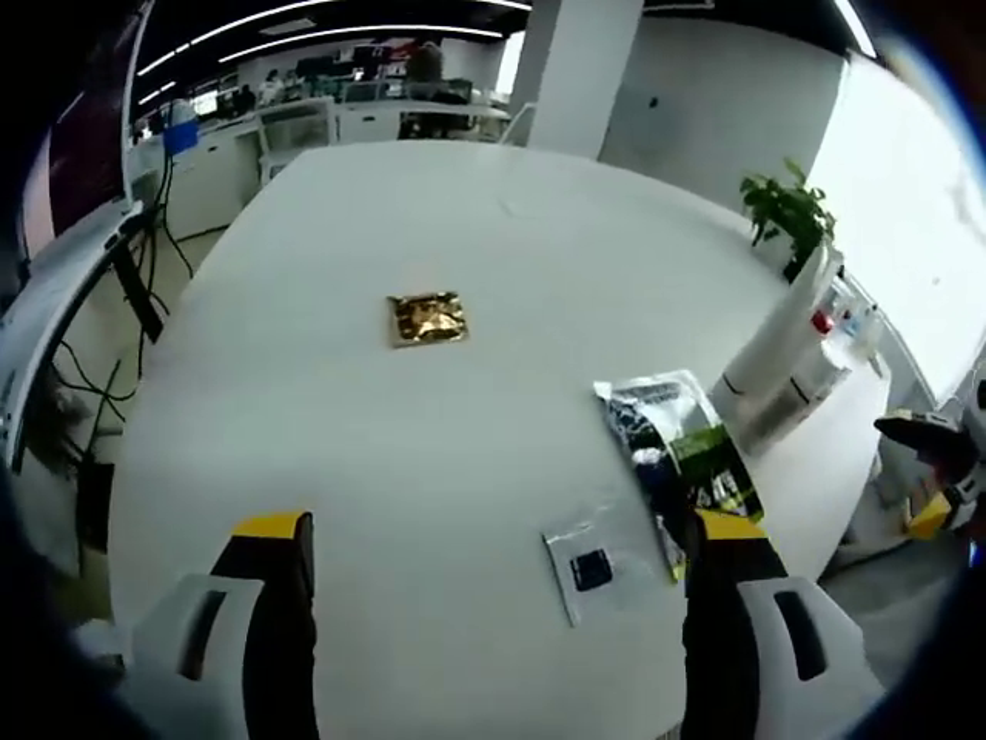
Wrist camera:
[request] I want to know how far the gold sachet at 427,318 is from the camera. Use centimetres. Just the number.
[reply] 26.9
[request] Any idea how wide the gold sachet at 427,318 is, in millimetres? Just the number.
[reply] 62
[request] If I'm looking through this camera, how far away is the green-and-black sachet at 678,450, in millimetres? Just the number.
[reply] 217
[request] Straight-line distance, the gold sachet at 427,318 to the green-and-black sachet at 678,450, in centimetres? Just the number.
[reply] 23.0
